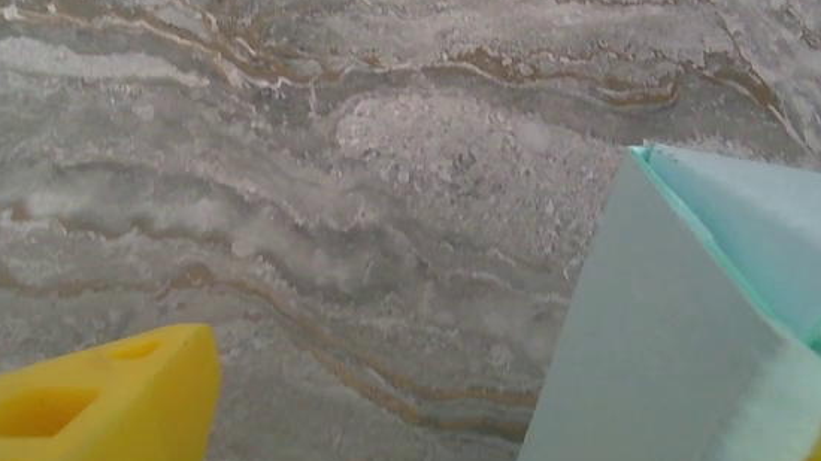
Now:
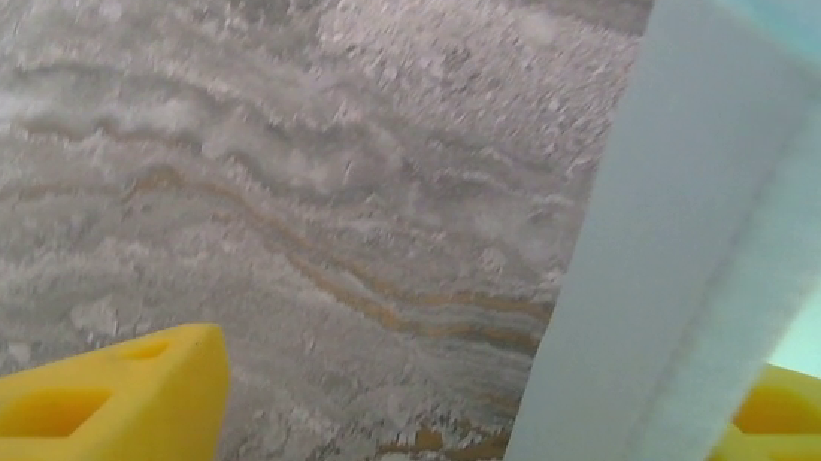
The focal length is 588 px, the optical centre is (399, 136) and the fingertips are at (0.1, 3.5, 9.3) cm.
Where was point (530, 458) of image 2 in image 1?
out of view
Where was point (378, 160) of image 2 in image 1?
[395, 260]
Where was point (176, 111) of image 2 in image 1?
[208, 210]
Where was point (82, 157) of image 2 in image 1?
[119, 254]
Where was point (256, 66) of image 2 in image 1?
[280, 167]
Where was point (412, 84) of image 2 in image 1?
[424, 187]
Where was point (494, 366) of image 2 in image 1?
[506, 459]
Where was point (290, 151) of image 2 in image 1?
[314, 250]
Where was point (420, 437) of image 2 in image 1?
out of view
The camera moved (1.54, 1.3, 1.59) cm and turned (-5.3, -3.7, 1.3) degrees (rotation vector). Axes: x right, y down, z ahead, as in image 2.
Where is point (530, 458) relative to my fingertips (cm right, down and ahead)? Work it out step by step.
Match in image 1: out of view, so can't triangulate
Depth by eye ≈ 9.8 cm
Right of the camera = (x − centre x) × depth ÷ focal length = (530 − 399) × 9.8 ÷ 588 = 2.2 cm
Down from the camera = (y − centre y) × depth ÷ focal length = (458 − 136) × 9.8 ÷ 588 = 5.4 cm
From the fingertips = (right, down, depth) − fingertips = (2.2, 5.4, 9.8) − (0.1, 3.5, 9.3) = (2.1, 1.9, 0.5) cm
Between the fingers? no
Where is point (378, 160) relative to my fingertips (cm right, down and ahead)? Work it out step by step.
Match in image 1: (395, 260)
Lens distortion: small
Corrected for the turn = (395, 260) rotated by (5.3, 3.7, -1.3) degrees = (435, 204)
Shift in x = 435 − 378 = 57 px
Pixels from centre = 435 − 399 = 36 px
Depth = (focal length × move right − pixels from centre × move ahead) ÷ shift = (588 × 1.54 − 36 × 1.59) ÷ 57 = (905.52 − 57.24) ÷ 57 = 848.28 ÷ 57 = 14.9 cm
Right of the camera = (x − centre x) × depth ÷ focal length = (378 − 399) × 14.9 ÷ 588 = -0.5 cm
Down from the camera = (y − centre y) × depth ÷ focal length = (160 − 136) × 14.9 ÷ 588 = 0.6 cm
From the fingertips = (right, down, depth) − fingertips = (-0.5, 0.6, 14.9) − (0.1, 3.5, 9.3) = (-0.6, -2.9, 5.6) cm
Between the fingers? no
